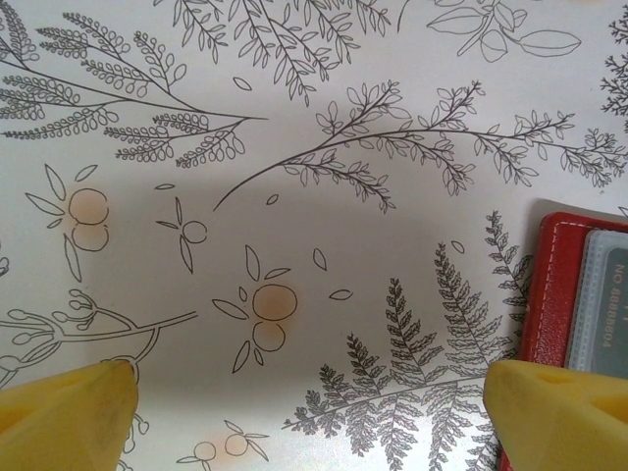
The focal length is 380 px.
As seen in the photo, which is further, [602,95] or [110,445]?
[602,95]

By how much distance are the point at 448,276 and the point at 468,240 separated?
0.01 metres

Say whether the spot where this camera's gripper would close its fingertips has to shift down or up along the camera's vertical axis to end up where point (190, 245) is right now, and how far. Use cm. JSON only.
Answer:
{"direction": "up", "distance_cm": 3.2}

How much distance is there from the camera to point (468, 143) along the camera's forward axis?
11.7 cm

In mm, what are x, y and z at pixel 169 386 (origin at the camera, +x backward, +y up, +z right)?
(-109, -43, -42)

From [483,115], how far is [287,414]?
10.8cm

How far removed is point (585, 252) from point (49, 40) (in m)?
0.16

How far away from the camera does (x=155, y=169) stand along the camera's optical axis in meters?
0.11

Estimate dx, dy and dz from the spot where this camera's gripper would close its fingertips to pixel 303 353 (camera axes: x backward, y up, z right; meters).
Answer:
(-0.019, 0.000, -0.006)

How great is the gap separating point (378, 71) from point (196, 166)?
0.06m

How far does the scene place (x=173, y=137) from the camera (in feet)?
0.35

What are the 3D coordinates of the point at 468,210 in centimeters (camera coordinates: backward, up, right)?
(-11.7, 0.8, 4.7)

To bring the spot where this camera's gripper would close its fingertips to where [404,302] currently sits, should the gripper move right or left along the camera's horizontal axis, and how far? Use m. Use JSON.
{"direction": "right", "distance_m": 0.025}

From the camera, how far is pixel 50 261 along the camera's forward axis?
0.342 feet

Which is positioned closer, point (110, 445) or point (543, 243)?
point (110, 445)

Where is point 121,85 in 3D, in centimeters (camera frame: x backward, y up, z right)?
(-10.5, 4.2, -5.4)

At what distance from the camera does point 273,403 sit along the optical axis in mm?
112

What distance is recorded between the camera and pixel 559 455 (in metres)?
0.07

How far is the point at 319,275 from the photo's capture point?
0.370ft

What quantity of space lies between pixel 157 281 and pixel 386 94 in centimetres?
8.6

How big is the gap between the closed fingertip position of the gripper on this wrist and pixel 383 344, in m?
0.03

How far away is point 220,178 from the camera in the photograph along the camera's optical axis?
10.9cm

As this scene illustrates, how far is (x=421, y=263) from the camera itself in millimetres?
116

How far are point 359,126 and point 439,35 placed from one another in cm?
3.7
